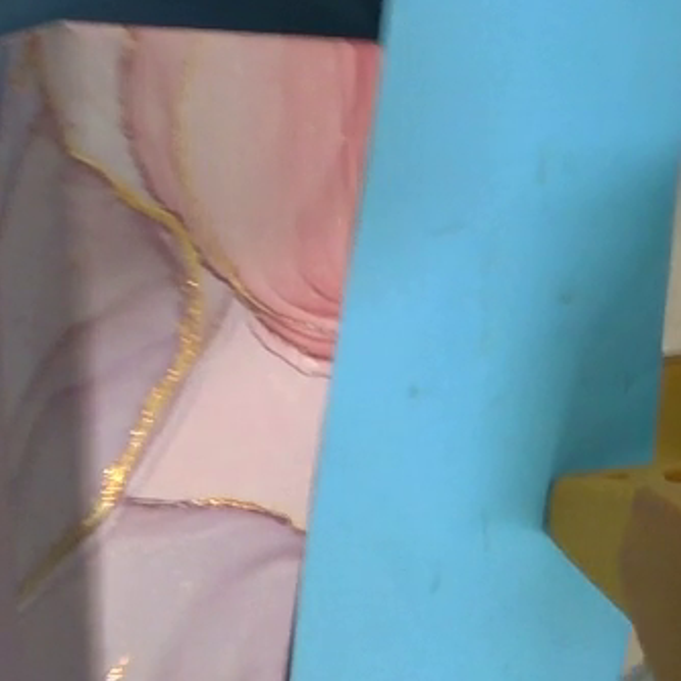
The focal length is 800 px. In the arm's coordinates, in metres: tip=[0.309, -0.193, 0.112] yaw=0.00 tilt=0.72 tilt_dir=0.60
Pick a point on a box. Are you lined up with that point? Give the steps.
Box: pixel (162, 427)
Spot straight below the gripper: (131, 460)
Offset right in the image ≈ 0.005 m
Offset up in the image ≈ 0.004 m
Image right, in the arm's axes = (cos(yaw), sin(yaw)) = (cos(0.00), sin(0.00)) = (1.000, 0.000)
Image up, in the arm's axes = (-sin(yaw), cos(yaw)) = (0.000, 1.000)
Move = offset right × image right + offset up × image up = 0.005 × (1.000, 0.000) + 0.004 × (0.000, 1.000) = (0.005, 0.004) m
New position = tip + move = (0.309, -0.193) + (0.005, 0.004) = (0.314, -0.189) m
Length of the move = √(0.005² + 0.004²) = 0.006 m
Lined up (within 0.02 m)? 0.006 < 0.02, so yes
